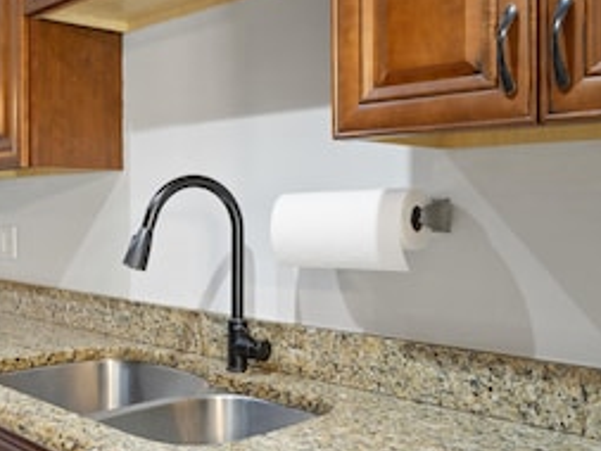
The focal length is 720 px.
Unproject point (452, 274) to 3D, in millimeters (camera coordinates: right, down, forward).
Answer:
(262, 89, 1416)

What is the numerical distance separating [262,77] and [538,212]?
67 cm

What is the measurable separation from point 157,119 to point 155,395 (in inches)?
28.6

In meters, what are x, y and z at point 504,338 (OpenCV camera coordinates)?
(0.34, 0.20, 1.36)

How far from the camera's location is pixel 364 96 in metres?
1.12

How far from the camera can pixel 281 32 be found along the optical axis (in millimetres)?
1637

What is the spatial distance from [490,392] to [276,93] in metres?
0.76

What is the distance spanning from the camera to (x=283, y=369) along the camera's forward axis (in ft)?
5.20

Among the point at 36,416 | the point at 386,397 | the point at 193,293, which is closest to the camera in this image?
the point at 36,416

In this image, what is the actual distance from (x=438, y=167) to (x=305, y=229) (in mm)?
265

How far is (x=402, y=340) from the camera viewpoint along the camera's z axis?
57.0 inches

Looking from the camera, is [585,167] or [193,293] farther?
[193,293]

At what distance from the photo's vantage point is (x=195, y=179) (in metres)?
1.51

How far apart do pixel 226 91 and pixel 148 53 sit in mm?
326

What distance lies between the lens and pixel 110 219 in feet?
6.69

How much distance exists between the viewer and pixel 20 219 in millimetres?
2329

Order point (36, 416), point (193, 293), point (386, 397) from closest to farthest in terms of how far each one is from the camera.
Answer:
point (36, 416) < point (386, 397) < point (193, 293)

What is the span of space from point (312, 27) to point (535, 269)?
0.66m

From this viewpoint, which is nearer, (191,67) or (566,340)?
(566,340)

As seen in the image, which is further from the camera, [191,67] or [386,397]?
[191,67]

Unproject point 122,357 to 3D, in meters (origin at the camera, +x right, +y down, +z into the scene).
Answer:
(-0.45, 0.34, 1.77)

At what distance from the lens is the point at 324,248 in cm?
138

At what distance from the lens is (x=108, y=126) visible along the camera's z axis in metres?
1.96
